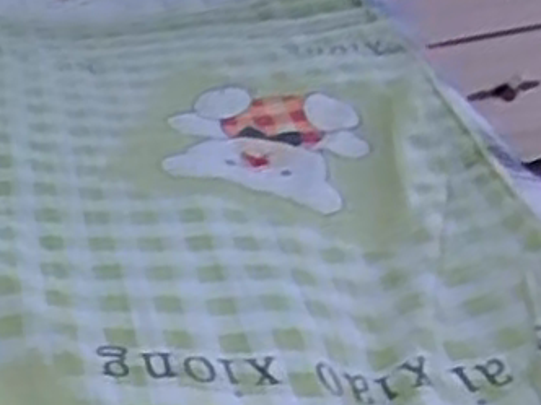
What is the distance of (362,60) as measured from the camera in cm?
115.5

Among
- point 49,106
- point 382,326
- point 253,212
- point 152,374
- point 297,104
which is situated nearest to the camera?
point 152,374

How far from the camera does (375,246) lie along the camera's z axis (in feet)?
2.793

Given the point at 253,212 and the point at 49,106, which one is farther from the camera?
the point at 49,106

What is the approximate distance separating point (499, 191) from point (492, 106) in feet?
2.526

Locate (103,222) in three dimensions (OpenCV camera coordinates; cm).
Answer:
(-12.9, 1.6, 79.7)

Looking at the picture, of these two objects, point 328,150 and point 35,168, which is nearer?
point 35,168

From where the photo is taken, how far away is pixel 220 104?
1.050 meters

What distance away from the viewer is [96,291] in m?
0.703

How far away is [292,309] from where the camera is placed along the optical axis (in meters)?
0.732

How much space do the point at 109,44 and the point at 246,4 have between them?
0.210 meters

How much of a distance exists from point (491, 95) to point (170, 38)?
67.5 cm

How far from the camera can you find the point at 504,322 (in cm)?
78.4

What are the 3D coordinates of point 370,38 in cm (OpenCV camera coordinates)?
(11.2, -18.7, 120.1)

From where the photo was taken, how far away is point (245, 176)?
90.8 cm

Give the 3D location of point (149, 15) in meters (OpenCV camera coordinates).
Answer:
(-0.145, -0.227, 1.237)

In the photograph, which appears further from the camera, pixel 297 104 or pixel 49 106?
pixel 297 104

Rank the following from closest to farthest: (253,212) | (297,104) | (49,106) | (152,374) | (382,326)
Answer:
1. (152,374)
2. (382,326)
3. (253,212)
4. (49,106)
5. (297,104)

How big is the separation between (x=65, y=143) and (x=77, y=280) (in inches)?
8.86

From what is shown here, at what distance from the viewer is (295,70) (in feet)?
3.704

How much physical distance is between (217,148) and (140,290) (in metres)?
0.262

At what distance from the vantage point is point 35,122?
3.039 feet

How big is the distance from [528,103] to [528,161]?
0.105m
